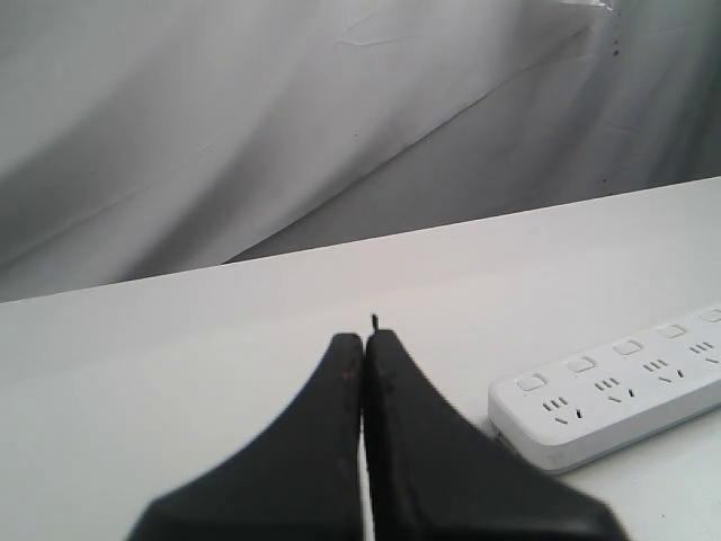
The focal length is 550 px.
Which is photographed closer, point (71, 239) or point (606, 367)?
point (606, 367)

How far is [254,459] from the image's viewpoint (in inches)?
2.73

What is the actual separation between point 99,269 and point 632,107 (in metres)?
1.02

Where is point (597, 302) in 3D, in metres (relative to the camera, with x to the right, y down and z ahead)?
(0.223, 0.053, 0.521)

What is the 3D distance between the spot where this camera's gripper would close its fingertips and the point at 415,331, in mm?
397

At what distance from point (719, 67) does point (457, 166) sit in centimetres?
53.2

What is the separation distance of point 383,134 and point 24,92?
55.3 cm

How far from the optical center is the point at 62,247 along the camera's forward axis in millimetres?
896

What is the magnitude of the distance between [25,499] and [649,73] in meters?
1.14

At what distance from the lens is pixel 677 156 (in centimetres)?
113.5

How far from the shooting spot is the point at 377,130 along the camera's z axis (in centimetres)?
97.6

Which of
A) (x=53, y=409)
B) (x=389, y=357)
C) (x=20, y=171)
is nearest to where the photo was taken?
(x=389, y=357)

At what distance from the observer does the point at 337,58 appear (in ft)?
2.97

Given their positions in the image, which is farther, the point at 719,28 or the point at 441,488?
the point at 719,28

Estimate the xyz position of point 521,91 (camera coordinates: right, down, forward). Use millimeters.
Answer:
(299, -283, 1026)

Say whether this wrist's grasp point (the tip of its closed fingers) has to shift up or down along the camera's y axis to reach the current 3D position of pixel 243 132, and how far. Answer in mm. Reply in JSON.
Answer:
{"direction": "up", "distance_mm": 216}

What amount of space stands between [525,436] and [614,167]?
0.93 m

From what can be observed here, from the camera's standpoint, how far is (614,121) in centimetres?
108.9

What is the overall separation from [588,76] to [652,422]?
33.21 inches

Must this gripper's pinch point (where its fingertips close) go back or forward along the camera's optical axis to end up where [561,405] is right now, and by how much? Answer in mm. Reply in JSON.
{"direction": "forward", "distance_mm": 238}

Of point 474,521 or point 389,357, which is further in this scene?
point 389,357

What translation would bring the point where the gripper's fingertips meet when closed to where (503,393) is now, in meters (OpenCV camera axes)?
(0.095, 0.067, 0.253)

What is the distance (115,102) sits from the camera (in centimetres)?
83.4

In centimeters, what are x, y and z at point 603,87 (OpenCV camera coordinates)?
(46.2, -29.9, 105.6)

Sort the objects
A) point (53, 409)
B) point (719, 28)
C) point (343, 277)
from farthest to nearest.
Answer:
point (719, 28) → point (343, 277) → point (53, 409)

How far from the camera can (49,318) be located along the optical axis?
620mm

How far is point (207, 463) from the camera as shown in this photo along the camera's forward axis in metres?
0.39
